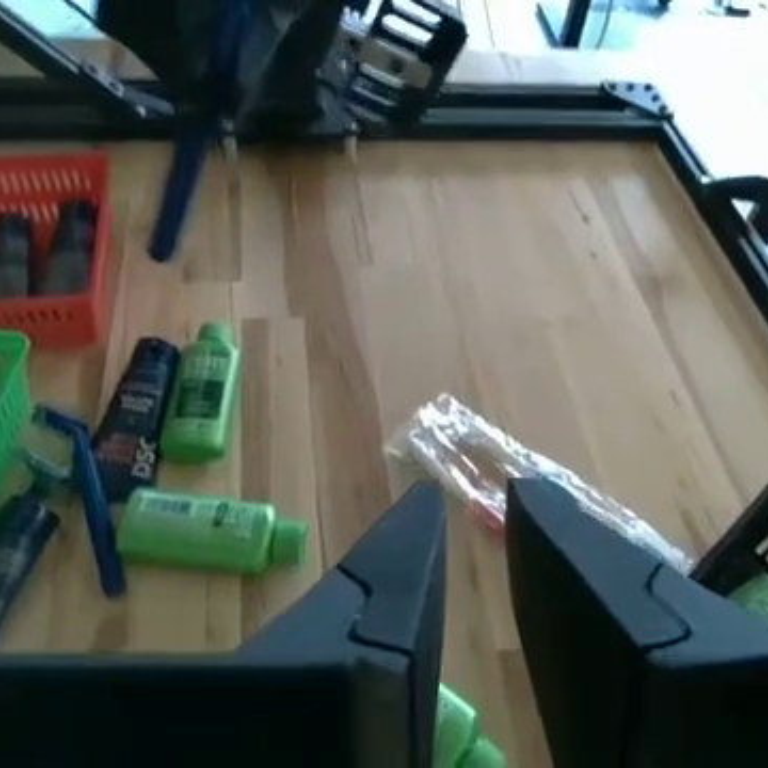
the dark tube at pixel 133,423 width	3.4 cm
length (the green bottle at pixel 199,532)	9.7 cm
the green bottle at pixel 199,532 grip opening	3.7 cm
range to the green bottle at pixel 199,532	36.3 cm
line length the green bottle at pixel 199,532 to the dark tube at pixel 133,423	8.8 cm
